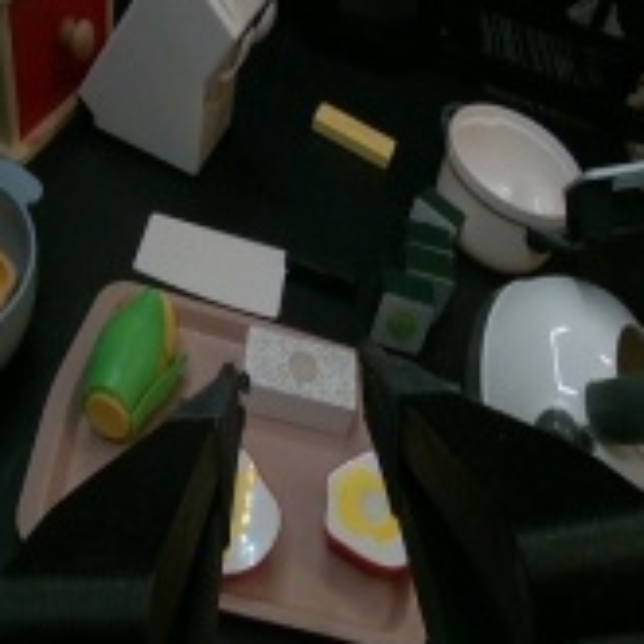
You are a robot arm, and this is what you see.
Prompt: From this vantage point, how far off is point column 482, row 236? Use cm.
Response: Approx. 48.1 cm

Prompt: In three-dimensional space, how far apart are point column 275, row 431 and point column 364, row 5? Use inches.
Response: Approx. 15.8 in

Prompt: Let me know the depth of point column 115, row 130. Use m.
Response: Approx. 0.471 m

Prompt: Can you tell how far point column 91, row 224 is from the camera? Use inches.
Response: Approx. 16.6 in

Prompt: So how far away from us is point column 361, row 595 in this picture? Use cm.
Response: Approx. 32.2 cm

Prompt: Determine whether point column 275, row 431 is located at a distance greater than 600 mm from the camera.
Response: No

